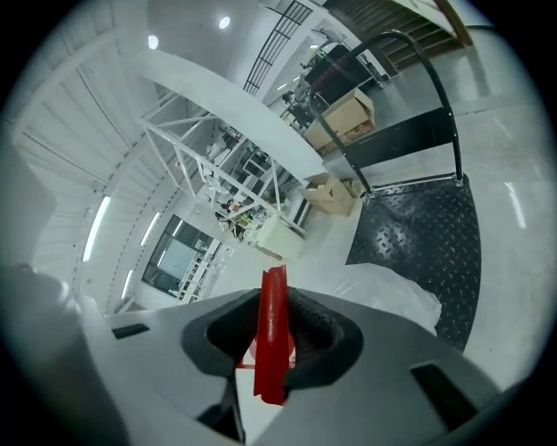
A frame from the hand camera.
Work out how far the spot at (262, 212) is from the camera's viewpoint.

Around 82.7 inches.

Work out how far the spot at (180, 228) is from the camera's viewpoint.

Around 196.1 inches.

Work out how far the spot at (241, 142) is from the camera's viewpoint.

Around 41.2 inches.

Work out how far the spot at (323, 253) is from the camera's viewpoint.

Around 40.1 inches.

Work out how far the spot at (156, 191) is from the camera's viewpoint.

Around 122.8 inches.

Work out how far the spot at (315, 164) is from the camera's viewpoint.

Around 46.3 inches.

